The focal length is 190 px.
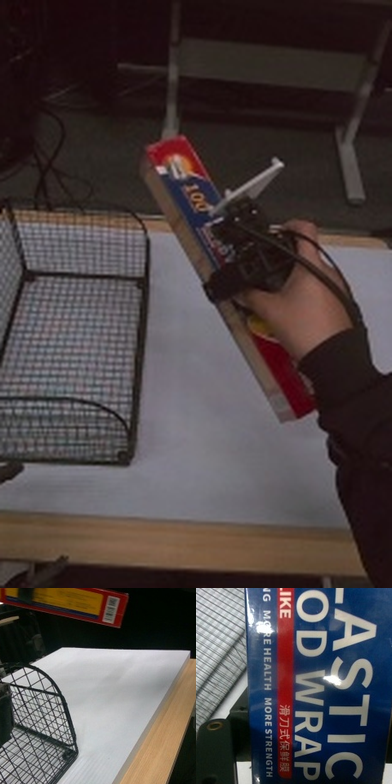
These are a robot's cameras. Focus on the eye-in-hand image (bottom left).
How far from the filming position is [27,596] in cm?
29.0

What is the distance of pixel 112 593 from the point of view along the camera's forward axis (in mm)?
295

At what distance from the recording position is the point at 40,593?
290 millimetres

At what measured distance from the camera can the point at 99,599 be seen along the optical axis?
298mm

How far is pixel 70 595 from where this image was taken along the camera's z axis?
0.293m

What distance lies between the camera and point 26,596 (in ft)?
0.950

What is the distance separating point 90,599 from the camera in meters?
0.298

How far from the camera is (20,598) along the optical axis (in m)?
0.292
